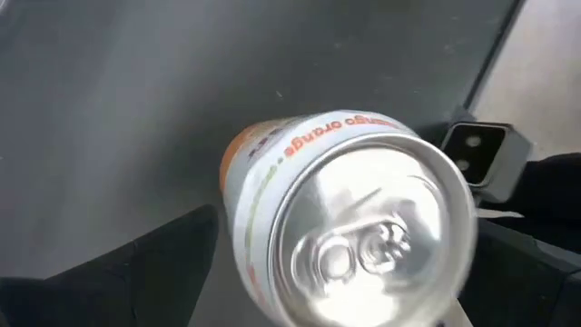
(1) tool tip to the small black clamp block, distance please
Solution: 13.4 cm
